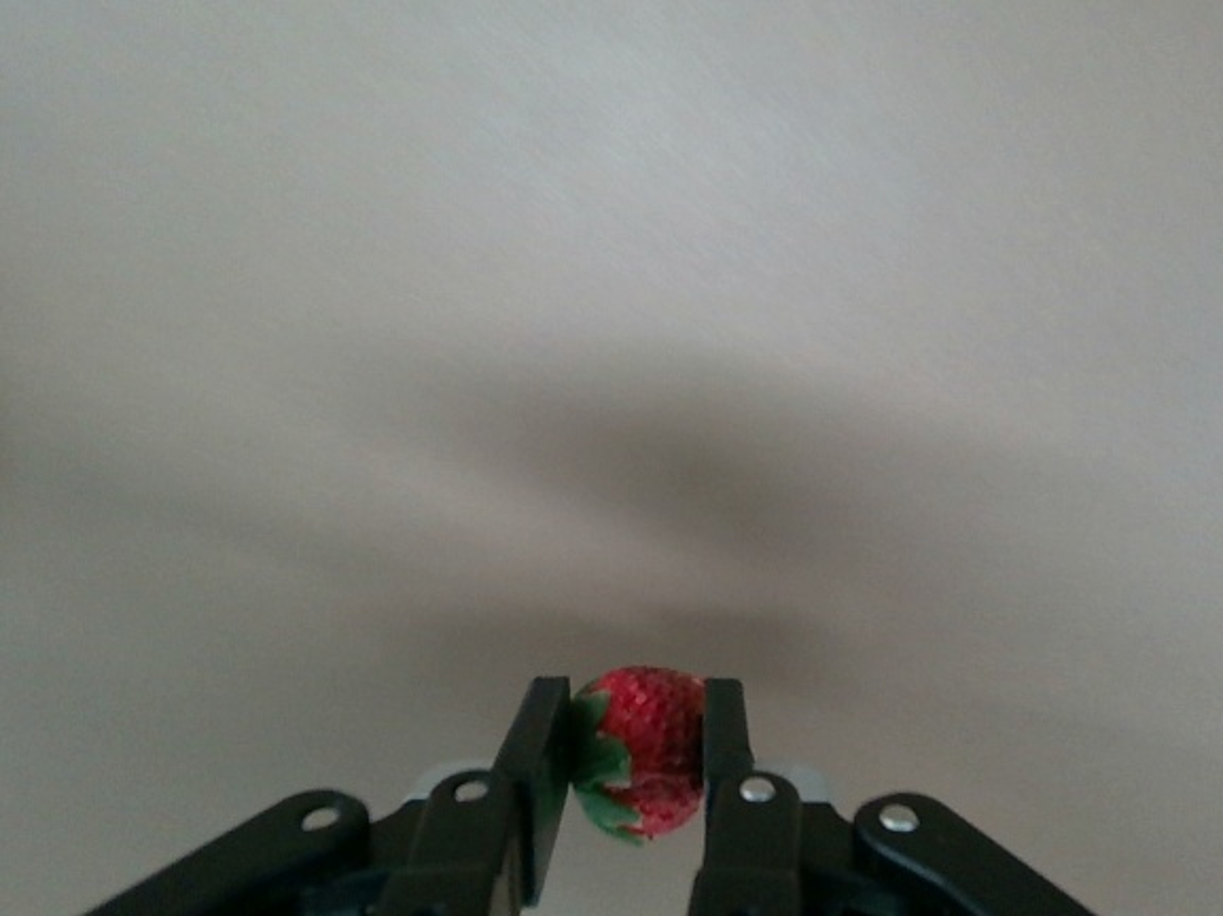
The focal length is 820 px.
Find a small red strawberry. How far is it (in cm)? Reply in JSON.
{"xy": [639, 715], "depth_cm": 14.9}
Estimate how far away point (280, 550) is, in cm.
25.5
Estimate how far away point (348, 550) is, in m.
0.255
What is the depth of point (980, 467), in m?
0.246
